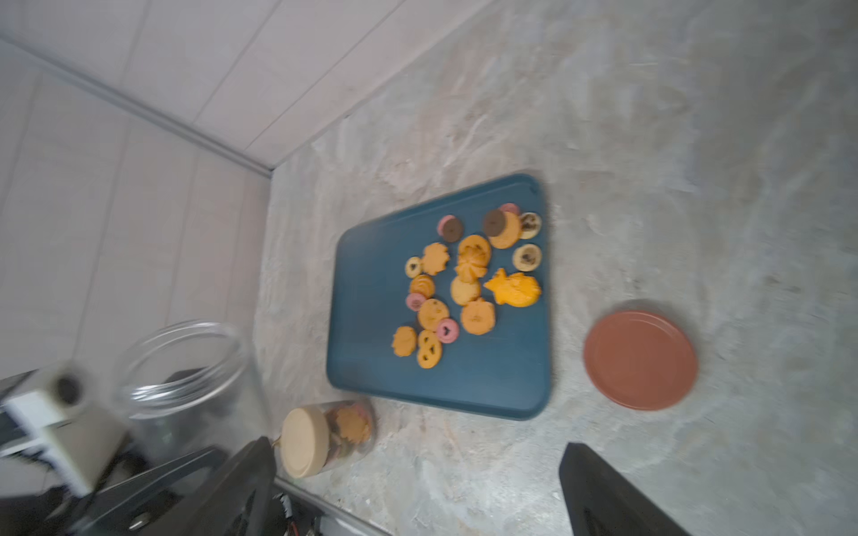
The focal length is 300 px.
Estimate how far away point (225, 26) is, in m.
0.512
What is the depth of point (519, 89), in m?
0.404
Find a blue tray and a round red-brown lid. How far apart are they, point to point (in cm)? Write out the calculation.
Blue tray: at (489, 376), depth ≈ 36.3 cm
Round red-brown lid: at (639, 352), depth ≈ 27.0 cm
Offset across the image ≈ 12.1 cm
Depth offset = 36.3 - 27.0 = 9.3 cm
Total distance = √(offset across the image² + depth offset²) = √(12.1² + 9.3²) = 15.3 cm
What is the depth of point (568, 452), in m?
0.093
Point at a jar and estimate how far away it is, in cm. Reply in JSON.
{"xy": [329, 432], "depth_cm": 40.1}
